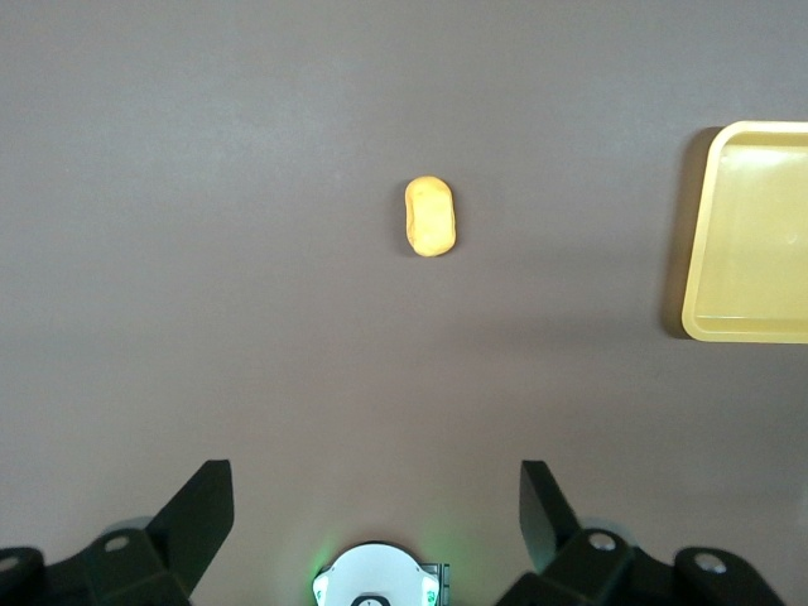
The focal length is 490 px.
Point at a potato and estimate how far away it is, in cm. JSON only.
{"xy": [432, 216], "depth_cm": 55.1}
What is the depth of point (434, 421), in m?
0.67
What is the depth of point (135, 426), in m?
0.68
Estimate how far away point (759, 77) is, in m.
0.56
